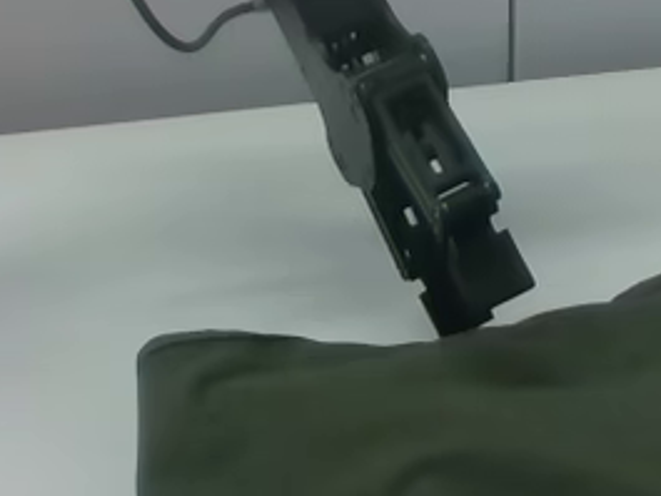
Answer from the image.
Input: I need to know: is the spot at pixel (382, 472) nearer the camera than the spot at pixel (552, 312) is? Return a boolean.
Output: True
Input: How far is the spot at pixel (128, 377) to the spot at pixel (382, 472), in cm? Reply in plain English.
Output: Around 11.7 cm.
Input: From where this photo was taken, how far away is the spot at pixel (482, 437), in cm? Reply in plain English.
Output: 44.0 cm.
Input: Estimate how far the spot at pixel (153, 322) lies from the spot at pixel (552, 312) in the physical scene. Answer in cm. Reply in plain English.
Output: That's roughly 14.3 cm.
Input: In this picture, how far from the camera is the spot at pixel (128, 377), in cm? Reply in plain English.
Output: Estimated at 50.7 cm.
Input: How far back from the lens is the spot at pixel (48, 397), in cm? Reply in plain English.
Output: About 49.6 cm from the camera.
